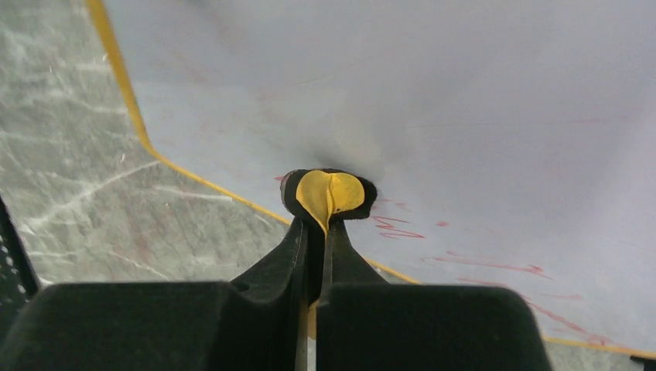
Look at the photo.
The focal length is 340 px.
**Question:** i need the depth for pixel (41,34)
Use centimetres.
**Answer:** roughly 22.8 centimetres

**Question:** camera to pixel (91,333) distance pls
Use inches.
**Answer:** roughly 1.2 inches

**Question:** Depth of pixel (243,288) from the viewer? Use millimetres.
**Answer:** roughly 71 millimetres

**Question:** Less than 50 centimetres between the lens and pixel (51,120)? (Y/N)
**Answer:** Y

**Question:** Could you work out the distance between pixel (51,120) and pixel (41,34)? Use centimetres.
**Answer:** roughly 5.8 centimetres

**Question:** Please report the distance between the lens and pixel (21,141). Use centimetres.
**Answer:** roughly 23.5 centimetres

